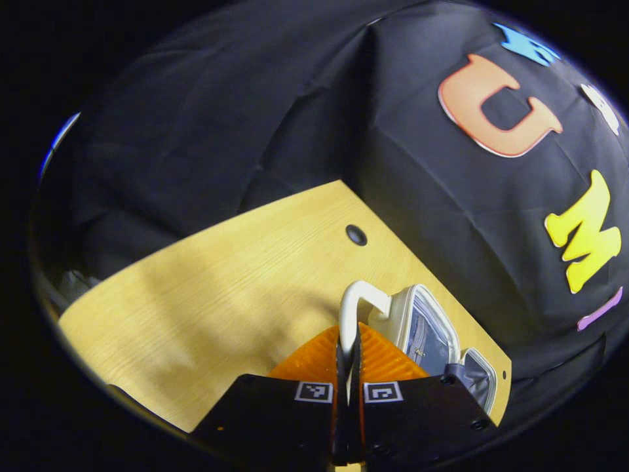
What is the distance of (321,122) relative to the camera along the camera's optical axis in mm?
424

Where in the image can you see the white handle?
(350,303)

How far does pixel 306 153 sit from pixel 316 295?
1.283 ft

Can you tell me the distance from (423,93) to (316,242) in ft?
1.345

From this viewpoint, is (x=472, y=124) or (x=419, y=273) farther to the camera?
(x=419, y=273)

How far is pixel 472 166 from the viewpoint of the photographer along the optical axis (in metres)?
0.318

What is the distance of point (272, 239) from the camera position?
28.1cm

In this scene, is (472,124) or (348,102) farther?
(348,102)

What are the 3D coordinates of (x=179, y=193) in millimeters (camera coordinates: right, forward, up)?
(-359, 447, 121)

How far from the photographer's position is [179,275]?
0.183 meters

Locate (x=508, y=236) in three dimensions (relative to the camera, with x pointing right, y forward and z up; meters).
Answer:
(0.442, 0.323, -0.001)

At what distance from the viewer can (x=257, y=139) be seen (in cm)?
42.9

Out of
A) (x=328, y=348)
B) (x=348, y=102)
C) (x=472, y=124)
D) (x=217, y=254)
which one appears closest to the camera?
(x=328, y=348)

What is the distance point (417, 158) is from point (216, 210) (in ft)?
1.746

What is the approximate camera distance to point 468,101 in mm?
252

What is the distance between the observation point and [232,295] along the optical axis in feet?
0.668

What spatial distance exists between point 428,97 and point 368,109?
13.7cm

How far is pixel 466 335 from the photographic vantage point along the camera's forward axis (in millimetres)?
370
